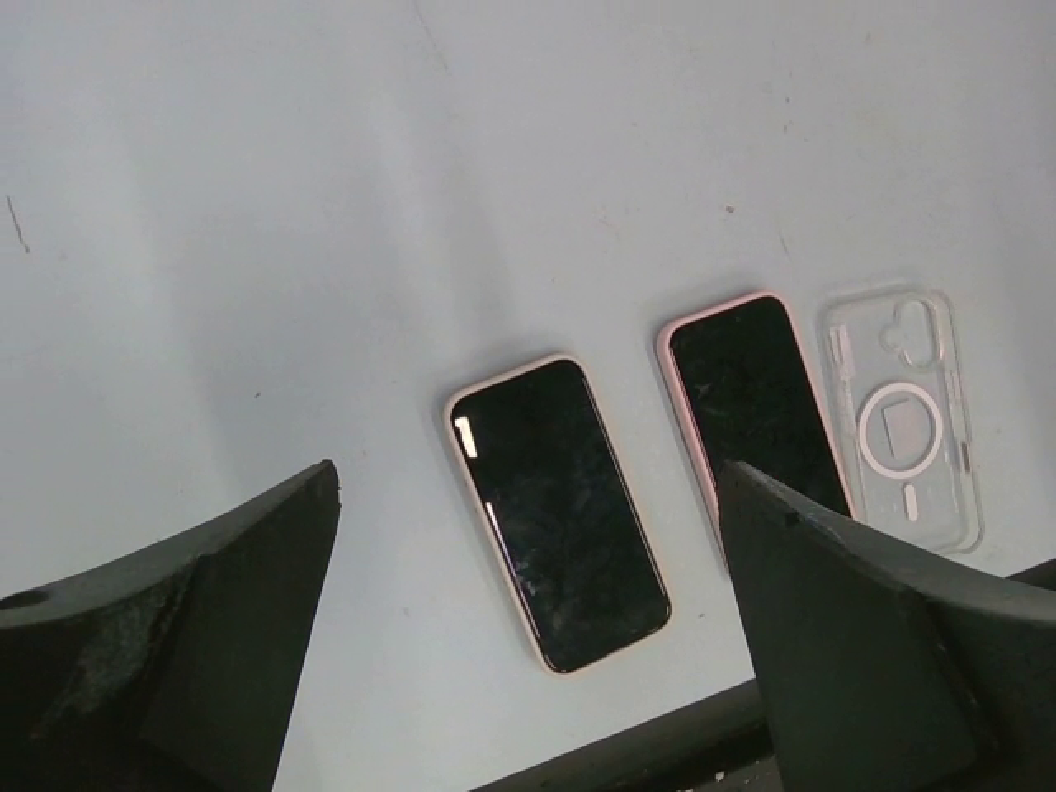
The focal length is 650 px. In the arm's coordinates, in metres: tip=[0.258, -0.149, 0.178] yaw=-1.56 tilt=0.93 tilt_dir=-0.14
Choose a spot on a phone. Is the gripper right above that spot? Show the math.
Phone: pixel (530, 438)
Going straight down, the gripper lands at: (467, 451)
Error right in the image ≈ 0.030 m
Error up in the image ≈ 0.006 m
Image right, in the arm's axes = (cos(yaw), sin(yaw)) = (cos(-1.56), sin(-1.56)) = (0.011, -1.000)
Image up, in the arm's axes = (-sin(yaw), cos(yaw)) = (1.000, 0.011)
Move = error right × image right + error up × image up = 0.030 × (0.011, -1.000) + 0.006 × (1.000, 0.011) = (0.006, -0.030) m
Goal = tip + move = (0.258, -0.149) + (0.006, -0.030) = (0.264, -0.179) m
Length of the move = √(0.006² + (-0.030)²) = 0.031 m
Lined up (within 0.02 m)? 0.031 ≥ 0.02, so no
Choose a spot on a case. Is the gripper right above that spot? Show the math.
Case: pixel (888, 342)
Going straight down, the gripper lands at: (467, 451)
Error right in the image ≈ 0.238 m
Error up in the image ≈ 0.056 m
Image right, in the arm's axes = (cos(yaw), sin(yaw)) = (cos(-1.56), sin(-1.56)) = (0.011, -1.000)
Image up, in the arm's axes = (-sin(yaw), cos(yaw)) = (1.000, 0.011)
Move = error right × image right + error up × image up = 0.238 × (0.011, -1.000) + 0.056 × (1.000, 0.011) = (0.059, -0.237) m
Goal = tip + move = (0.258, -0.149) + (0.059, -0.237) = (0.317, -0.386) m
Length of the move = √(0.059² + (-0.237)²) = 0.244 m
Lined up (within 0.02 m)? 0.244 ≥ 0.02, so no
